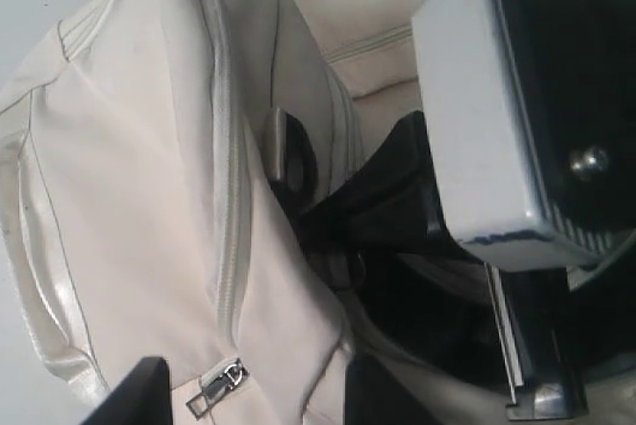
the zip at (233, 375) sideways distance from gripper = 0.01 m left
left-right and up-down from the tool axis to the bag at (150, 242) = 0.05 m left, 0.04 m down
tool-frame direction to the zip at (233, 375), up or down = down
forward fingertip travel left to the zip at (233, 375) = 0.15 m
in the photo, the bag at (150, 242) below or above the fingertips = above
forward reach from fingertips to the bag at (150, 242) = 0.19 m
